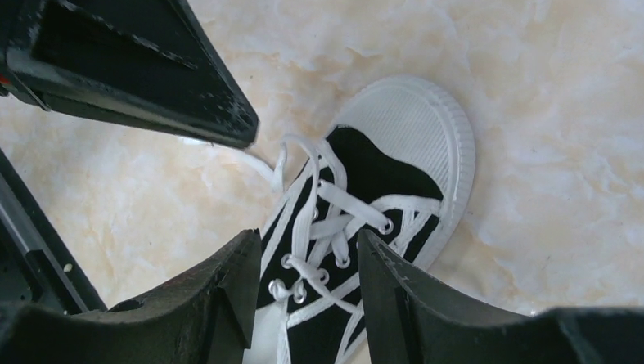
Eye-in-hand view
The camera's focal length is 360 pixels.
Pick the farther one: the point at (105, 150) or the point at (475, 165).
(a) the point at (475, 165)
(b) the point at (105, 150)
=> b
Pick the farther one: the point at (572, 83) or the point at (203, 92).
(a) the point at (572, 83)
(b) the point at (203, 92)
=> a
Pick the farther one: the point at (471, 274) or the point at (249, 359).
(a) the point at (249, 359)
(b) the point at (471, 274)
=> b
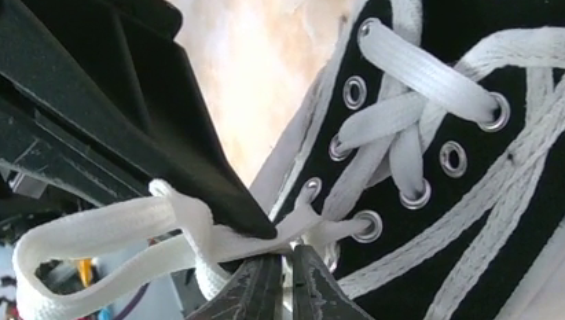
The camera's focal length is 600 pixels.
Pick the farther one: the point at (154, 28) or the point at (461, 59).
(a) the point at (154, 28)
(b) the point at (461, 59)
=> a
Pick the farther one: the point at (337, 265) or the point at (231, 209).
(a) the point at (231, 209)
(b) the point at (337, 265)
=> b
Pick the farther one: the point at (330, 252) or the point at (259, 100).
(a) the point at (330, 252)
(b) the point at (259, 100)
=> b
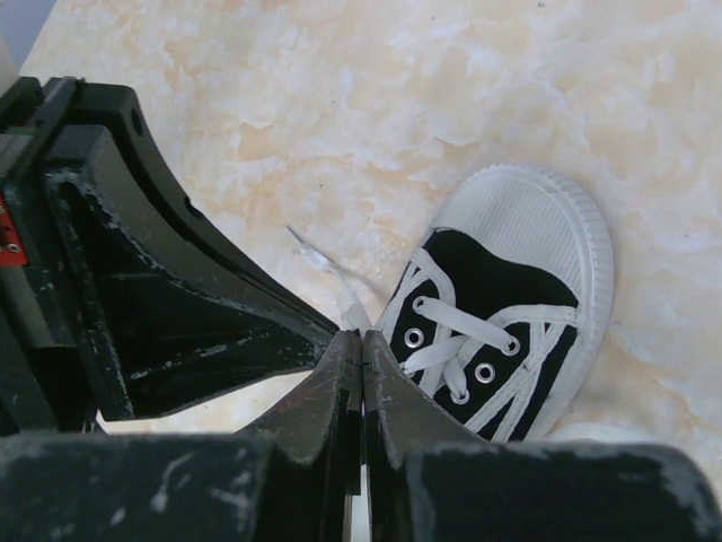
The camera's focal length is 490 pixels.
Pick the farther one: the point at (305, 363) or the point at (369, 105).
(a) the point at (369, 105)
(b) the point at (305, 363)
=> a
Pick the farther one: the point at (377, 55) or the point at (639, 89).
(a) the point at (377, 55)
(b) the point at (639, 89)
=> a
